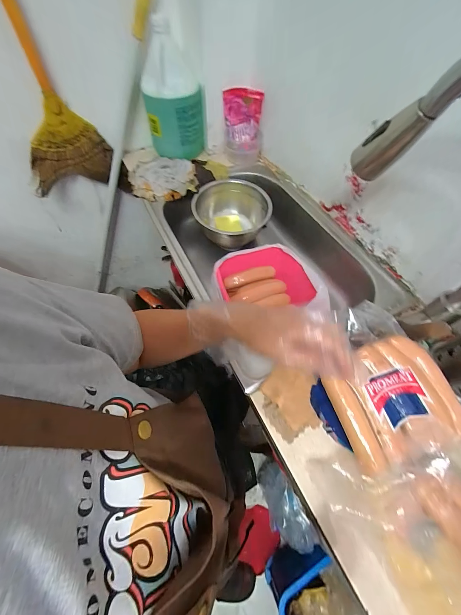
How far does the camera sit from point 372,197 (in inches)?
19.03

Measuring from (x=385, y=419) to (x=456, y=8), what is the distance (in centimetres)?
58.8

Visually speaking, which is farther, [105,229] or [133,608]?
[105,229]

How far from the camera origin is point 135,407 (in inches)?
9.25

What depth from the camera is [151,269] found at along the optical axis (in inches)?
46.23

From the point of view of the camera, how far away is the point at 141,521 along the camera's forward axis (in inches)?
7.70

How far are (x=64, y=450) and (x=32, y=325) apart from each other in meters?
0.090

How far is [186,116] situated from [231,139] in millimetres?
158

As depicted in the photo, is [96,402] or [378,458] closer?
[96,402]

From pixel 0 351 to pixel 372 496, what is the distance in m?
0.422

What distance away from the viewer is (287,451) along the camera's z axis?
365 millimetres

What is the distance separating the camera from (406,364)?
0.354 m

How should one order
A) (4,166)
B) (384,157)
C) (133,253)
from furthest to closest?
(133,253), (4,166), (384,157)

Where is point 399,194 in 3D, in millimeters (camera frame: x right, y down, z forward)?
(299, -201, 434)

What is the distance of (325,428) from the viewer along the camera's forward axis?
14.95 inches

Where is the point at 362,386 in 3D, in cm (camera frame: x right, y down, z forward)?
(18.1, 10.9, 33.8)

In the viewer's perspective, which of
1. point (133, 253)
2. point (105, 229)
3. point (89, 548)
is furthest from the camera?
point (133, 253)

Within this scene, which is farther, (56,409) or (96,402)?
(96,402)

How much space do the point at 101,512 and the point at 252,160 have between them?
812 mm

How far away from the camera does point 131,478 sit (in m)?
0.198

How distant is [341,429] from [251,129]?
0.768m

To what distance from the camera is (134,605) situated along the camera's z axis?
168 millimetres

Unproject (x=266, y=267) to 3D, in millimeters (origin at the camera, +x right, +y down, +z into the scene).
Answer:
(85, -94, 575)
